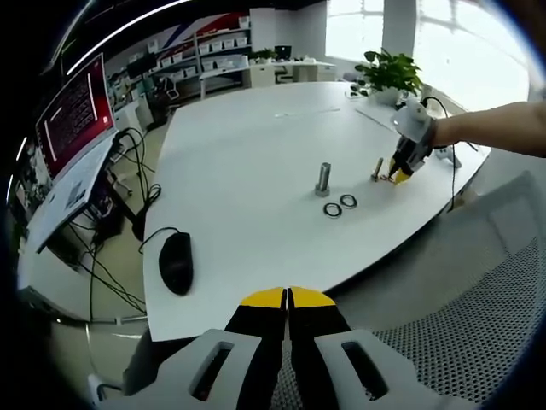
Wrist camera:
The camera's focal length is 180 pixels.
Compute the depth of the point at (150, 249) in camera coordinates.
287 millimetres
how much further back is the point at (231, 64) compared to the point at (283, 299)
2272 millimetres
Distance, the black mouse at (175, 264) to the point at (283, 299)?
226 millimetres
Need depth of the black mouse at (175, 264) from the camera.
236 millimetres
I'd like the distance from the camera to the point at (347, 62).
2910 millimetres
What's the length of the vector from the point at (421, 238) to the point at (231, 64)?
3523 millimetres
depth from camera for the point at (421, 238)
288 millimetres
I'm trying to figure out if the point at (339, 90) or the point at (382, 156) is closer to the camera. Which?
The point at (382, 156)
